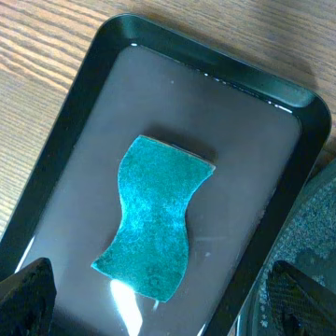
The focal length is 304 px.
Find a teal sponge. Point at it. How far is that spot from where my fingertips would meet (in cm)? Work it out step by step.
Where the fingertips would meet: at (158, 276), depth ~ 9.5 cm
Teal sponge: at (154, 219), depth ~ 23.6 cm
Forward = object depth - fingertip depth = 23.6 - 9.5 = 14.1 cm
Right of the fingertips ~ -0.4 cm
Down from the fingertips ~ 0.6 cm
Total distance = sqrt(forward**2 + right**2 + down**2) = sqrt(14.1**2 + (-0.4)**2 + 0.6**2) = 14.1 cm
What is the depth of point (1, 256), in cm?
24.6
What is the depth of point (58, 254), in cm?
27.3
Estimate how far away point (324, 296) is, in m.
0.070
